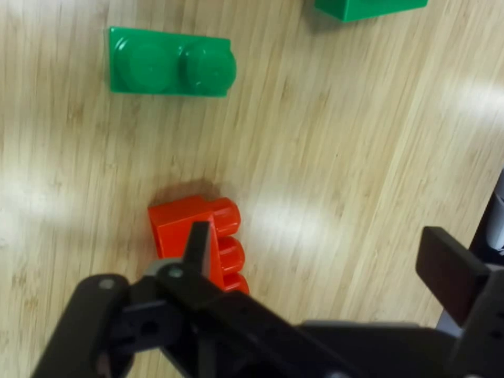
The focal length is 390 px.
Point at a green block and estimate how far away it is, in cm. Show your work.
Location: (172, 62)
Endpoints: (108, 59), (236, 65)
Size in pixels = √((236 - 108)² + (65 - 59)²) = 128 px
Actual size ≈ 6.1 cm
Depth = focal length · actual size / size in pixels = 390 · 6.1 / 128 = 18.6 cm
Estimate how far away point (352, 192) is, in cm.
32.7
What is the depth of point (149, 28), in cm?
22.2
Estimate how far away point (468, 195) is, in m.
0.392
